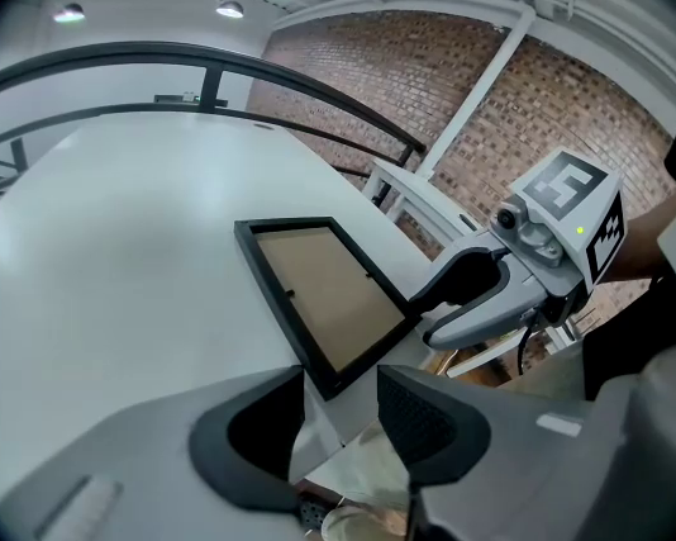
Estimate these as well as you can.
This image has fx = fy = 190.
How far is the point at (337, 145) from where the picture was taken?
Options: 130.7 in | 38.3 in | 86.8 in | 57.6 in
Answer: 86.8 in
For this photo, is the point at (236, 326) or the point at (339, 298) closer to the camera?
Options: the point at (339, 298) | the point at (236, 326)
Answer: the point at (236, 326)
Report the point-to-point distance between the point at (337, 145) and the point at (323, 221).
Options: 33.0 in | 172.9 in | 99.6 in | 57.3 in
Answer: 99.6 in
